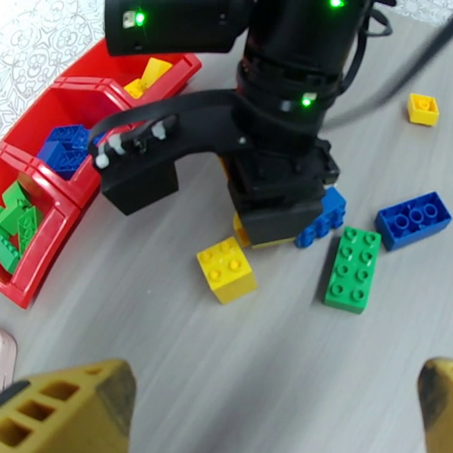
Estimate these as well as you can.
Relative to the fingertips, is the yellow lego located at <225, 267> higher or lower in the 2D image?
The yellow lego located at <225, 267> is higher in the 2D image.
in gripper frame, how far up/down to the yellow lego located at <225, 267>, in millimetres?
It's 48 millimetres down.
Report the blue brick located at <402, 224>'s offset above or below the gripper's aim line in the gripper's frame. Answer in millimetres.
It's 35 millimetres down.
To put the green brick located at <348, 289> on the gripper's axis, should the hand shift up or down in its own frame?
It's down in the gripper's frame.
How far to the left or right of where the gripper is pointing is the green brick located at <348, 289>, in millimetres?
57 millimetres to the right.
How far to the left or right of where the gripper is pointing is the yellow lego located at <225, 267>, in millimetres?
33 millimetres to the left.
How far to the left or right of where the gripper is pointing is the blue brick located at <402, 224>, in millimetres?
112 millimetres to the right.
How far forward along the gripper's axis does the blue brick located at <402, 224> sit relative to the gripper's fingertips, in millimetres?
I'd say 176 millimetres.
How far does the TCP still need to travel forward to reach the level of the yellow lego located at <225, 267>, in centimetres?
Something like 13.5 centimetres.
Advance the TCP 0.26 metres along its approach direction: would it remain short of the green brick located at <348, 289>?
No.
